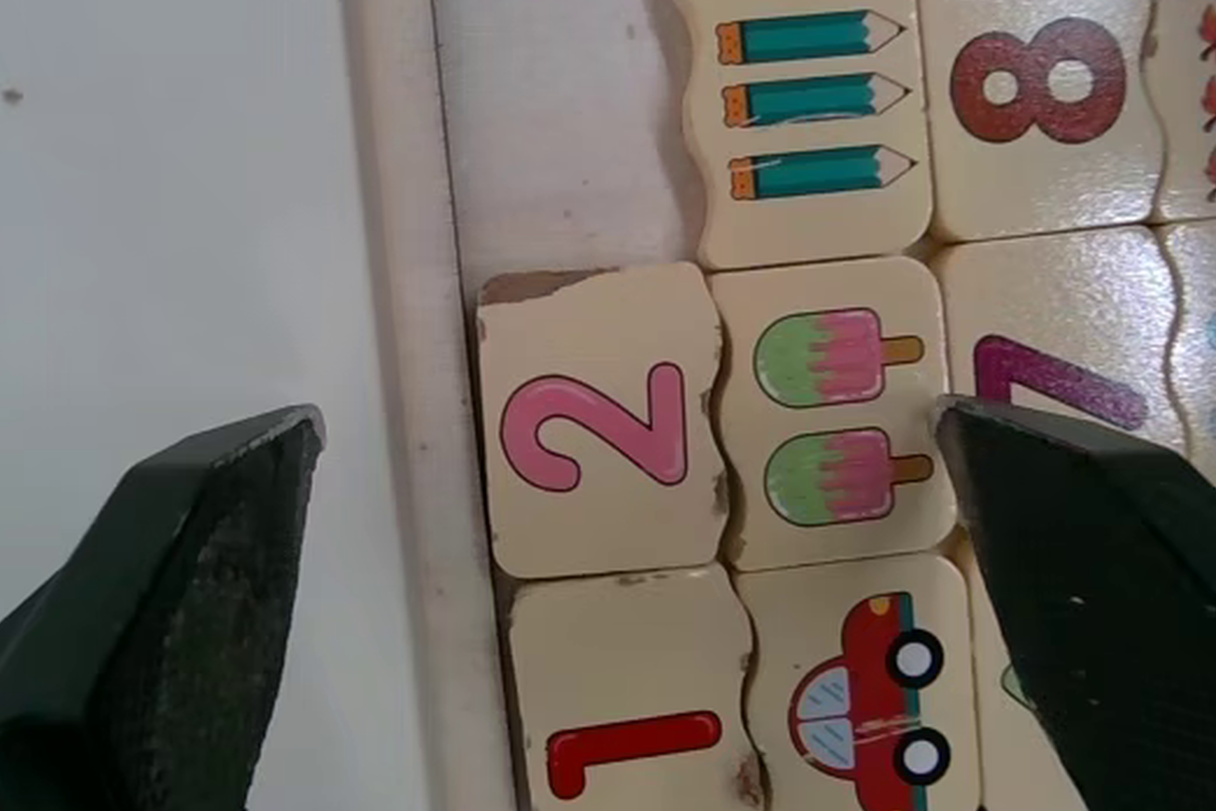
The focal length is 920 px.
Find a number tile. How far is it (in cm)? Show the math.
Position in the image: (1044, 129)
Edges: (931, 90), (1138, 73)
Size in the image = sqrt((1138 - 931)^2 + (90 - 73)^2) = 208 px
Physical size ≈ 2.5 cm
Distance = focal length * physical size / size in the image = 920 * 2.5 / 208 = 11.1 cm
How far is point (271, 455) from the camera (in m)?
0.085
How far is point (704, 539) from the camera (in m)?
0.105
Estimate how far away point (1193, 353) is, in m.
0.106
